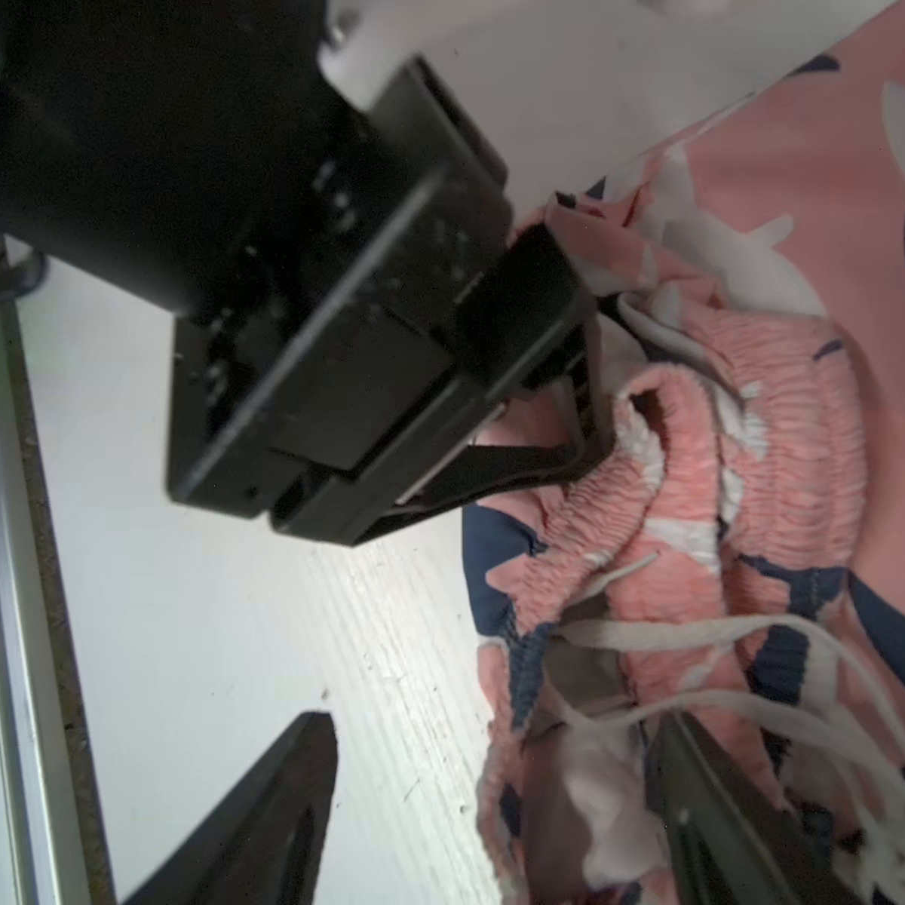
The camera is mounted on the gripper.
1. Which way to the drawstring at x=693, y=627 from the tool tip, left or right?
right
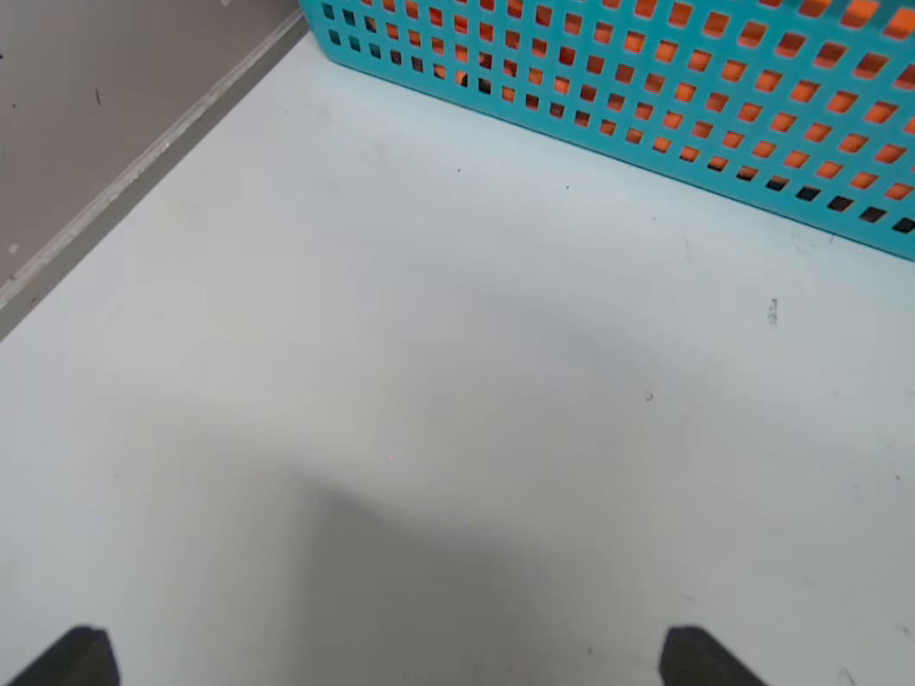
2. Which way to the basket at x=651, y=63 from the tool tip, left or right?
right
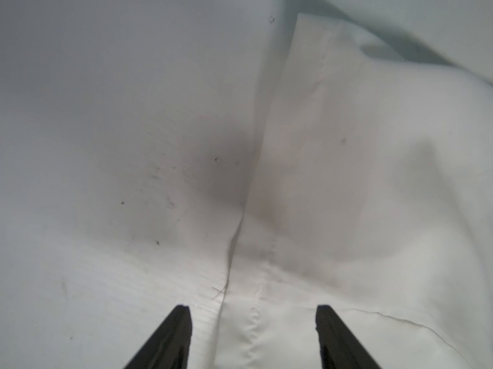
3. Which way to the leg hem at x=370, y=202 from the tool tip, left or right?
right
